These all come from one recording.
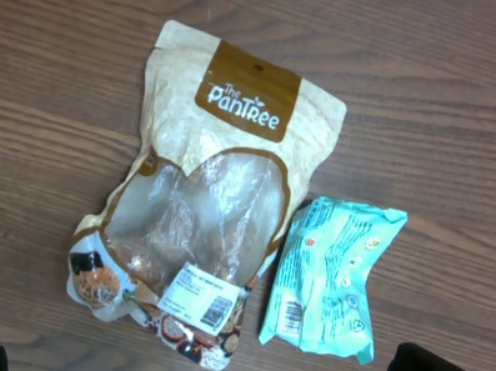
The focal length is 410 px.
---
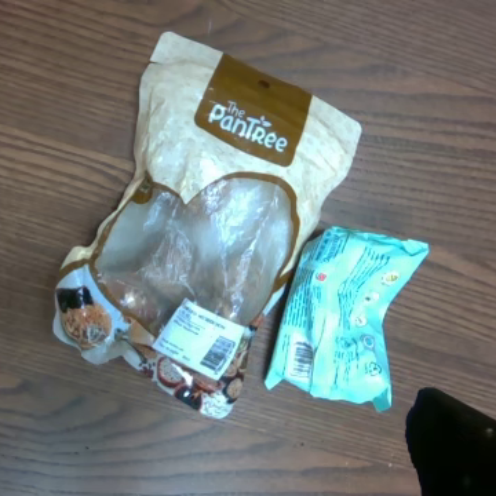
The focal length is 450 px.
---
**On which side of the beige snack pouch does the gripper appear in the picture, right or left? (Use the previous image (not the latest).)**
Right.

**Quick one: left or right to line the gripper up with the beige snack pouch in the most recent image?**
Left.

